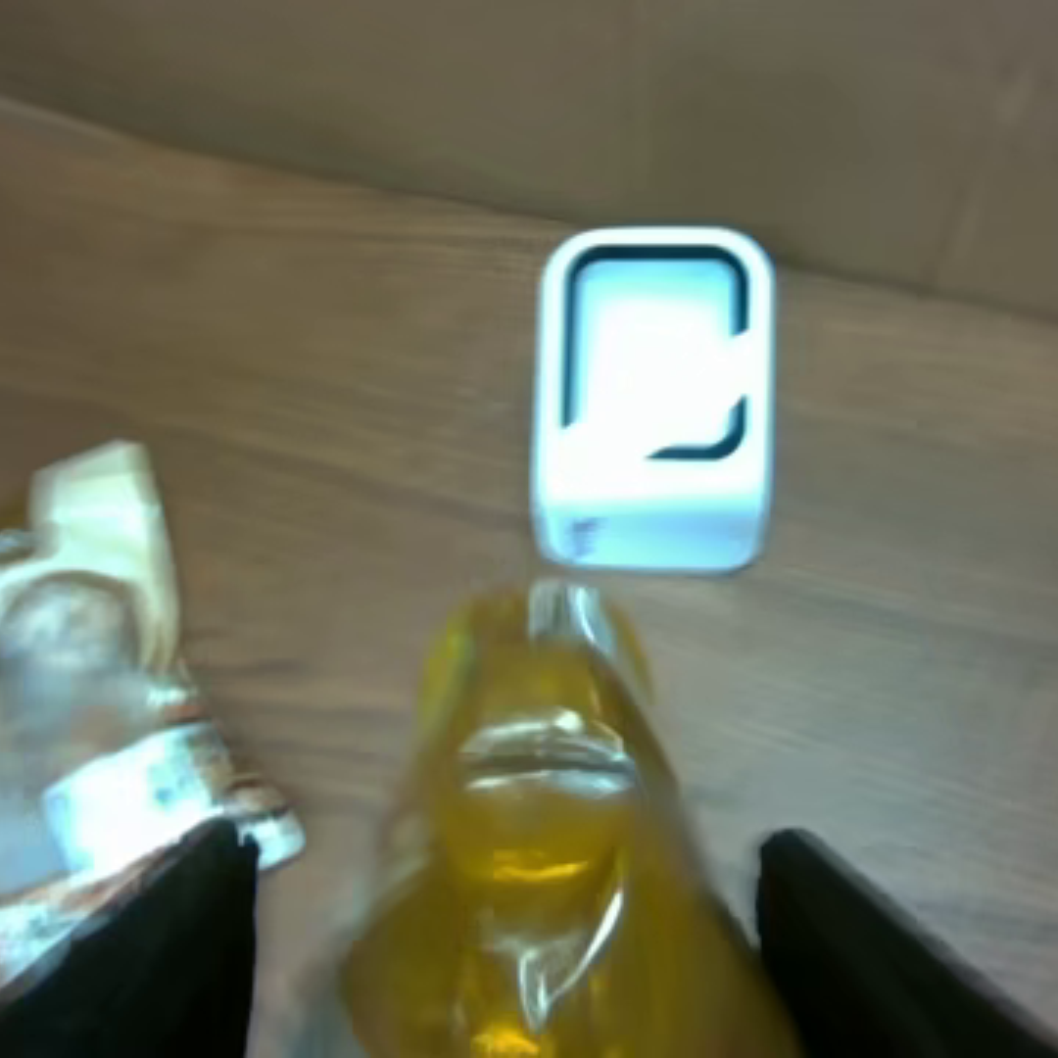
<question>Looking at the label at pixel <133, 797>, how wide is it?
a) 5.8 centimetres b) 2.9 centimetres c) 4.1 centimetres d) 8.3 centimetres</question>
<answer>c) 4.1 centimetres</answer>
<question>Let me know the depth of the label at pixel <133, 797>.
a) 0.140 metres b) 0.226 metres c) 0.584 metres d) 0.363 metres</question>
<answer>d) 0.363 metres</answer>
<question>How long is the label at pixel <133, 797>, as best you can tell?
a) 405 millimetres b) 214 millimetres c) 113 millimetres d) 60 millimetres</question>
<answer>d) 60 millimetres</answer>
